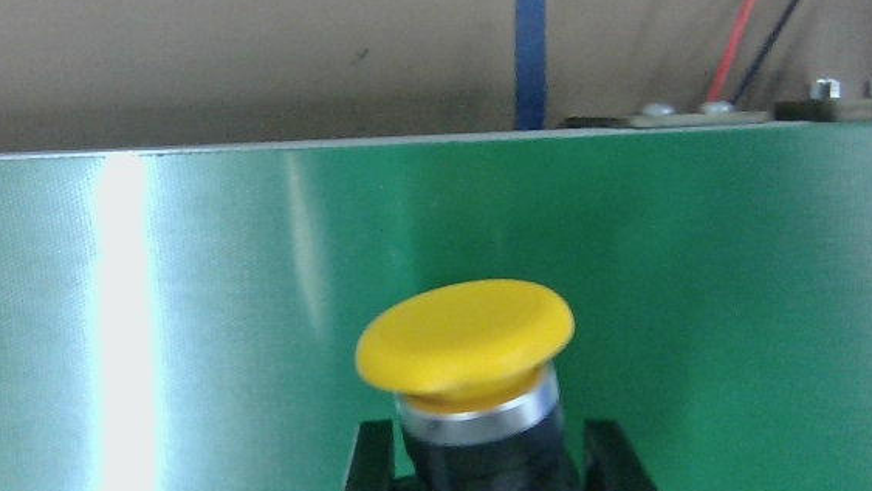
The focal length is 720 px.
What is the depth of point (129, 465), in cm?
18.4
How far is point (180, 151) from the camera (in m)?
0.17
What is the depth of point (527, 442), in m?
0.13
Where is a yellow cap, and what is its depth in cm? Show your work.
Pixel: (460, 347)
Edges: (357, 357), (570, 336)
Apparent span = √((570 - 357)² + (357 - 336)²) = 214 px
Actual span ≈ 4.1 cm
Depth = focal length × actual span / apparent span = 720 × 4.1 / 214 = 13.8 cm
